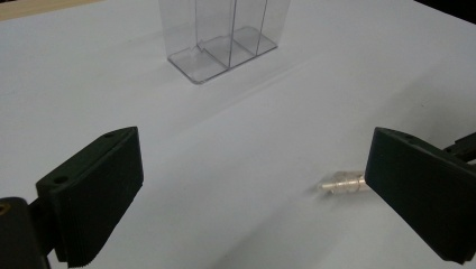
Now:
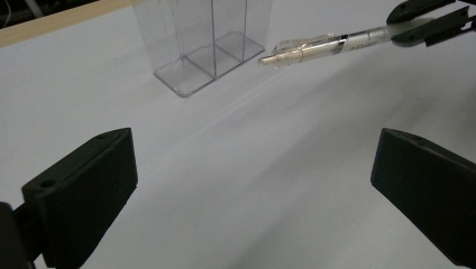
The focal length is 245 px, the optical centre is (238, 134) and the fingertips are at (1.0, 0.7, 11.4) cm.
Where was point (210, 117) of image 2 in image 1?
[222, 105]
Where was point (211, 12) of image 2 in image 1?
[234, 3]
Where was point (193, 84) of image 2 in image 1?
[207, 72]
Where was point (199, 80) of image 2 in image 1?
[212, 69]
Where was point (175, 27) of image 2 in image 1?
[196, 15]
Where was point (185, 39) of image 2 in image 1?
[203, 28]
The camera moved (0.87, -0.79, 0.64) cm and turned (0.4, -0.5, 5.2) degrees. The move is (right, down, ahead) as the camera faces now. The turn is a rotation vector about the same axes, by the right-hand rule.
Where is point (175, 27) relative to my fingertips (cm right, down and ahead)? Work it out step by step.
Match in image 1: (196, 15)
Lens distortion: small
With the camera's turn undone = (196, 15) rotated by (-0.4, 0.5, -5.2) degrees = (188, 21)
Disparity in x = 188 - 175 = 13 px
Pixels from centre = 188 - 238 = -50 px
Depth = (focal length * move right - pixels from centre * move ahead) / disparity = (245 * 0.87 - (-50) * 0.64) / 13 = (213.15 - (-32)) / 13 = 245.15 / 13 = 18.9 cm
Right of the camera = (x - centre x) * depth / focal length = (175 - 238) * 18.9 / 245 = -4.9 cm
Down from the camera = (y - centre y) * depth / focal length = (27 - 134) * 18.9 / 245 = -8.3 cm
Offset = (right, down, depth) - fingertips = (-4.9, -8.3, 18.9) - (1.0, 0.7, 11.4) = (-5.9, -9.0, 7.5) cm
Between the fingers? no
